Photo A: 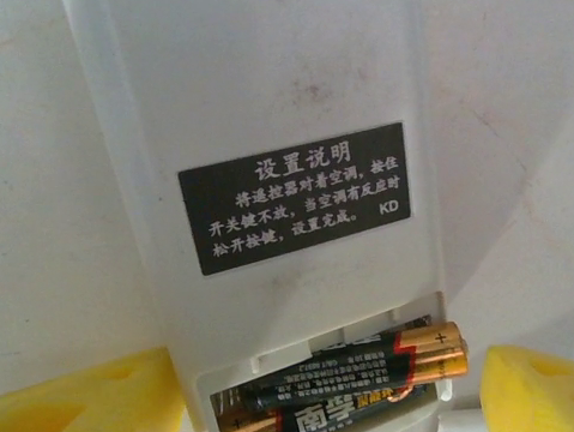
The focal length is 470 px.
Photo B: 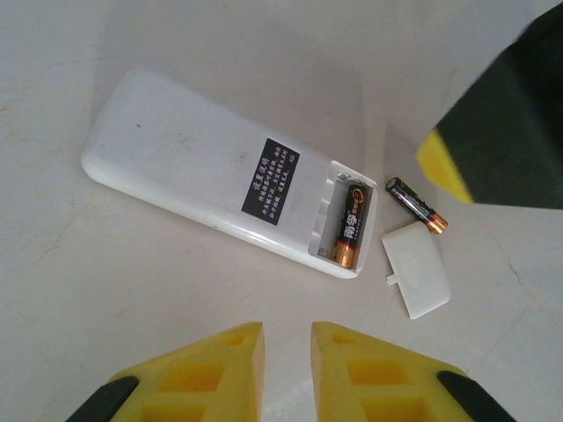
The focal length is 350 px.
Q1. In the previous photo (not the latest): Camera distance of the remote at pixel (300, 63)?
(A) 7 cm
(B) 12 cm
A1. (A)

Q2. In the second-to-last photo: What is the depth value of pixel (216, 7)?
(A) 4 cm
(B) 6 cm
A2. (B)

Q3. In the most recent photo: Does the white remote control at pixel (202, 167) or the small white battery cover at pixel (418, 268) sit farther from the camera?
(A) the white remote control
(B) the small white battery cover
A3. (B)

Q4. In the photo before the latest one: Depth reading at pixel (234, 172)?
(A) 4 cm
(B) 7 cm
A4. (B)

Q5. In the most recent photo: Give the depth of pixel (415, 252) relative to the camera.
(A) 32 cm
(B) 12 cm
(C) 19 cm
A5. (C)

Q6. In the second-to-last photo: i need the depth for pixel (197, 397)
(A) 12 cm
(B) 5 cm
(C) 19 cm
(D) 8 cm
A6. (D)

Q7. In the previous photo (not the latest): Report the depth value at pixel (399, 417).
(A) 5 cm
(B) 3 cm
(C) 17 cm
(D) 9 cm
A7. (D)

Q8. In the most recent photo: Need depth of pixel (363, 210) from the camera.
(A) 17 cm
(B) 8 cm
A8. (A)

